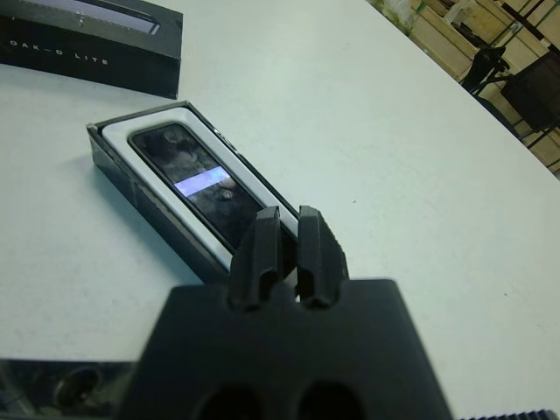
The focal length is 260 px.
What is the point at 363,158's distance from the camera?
0.215 m

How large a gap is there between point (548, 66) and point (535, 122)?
368 millimetres

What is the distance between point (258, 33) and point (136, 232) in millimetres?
235

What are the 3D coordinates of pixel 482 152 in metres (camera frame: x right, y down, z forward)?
(0.256, -0.095, 0.342)

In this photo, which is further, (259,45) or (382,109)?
(382,109)

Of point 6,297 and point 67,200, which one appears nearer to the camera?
point 6,297

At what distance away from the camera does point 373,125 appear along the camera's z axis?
0.252 metres

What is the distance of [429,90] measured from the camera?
0.380m

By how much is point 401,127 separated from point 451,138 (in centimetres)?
9.5

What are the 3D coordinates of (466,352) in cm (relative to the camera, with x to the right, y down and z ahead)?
(10.7, 7.7, 15.5)

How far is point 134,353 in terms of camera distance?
0.089 m

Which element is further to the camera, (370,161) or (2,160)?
(370,161)

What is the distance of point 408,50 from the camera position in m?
0.441

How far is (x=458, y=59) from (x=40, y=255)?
2.702 m

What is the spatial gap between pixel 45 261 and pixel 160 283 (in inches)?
1.54

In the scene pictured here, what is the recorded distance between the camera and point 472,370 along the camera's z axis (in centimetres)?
14.9

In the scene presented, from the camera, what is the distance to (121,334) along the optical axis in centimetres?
9.0

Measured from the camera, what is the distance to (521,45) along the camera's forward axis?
1.825 m

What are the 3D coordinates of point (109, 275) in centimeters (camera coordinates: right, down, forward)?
(-6.8, 1.9, 9.8)

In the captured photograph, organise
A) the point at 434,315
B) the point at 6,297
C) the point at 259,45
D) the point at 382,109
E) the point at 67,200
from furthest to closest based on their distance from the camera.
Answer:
the point at 382,109, the point at 259,45, the point at 434,315, the point at 67,200, the point at 6,297

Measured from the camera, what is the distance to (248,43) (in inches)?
9.12

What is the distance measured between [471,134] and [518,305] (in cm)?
25.7

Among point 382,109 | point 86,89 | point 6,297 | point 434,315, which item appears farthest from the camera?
point 382,109
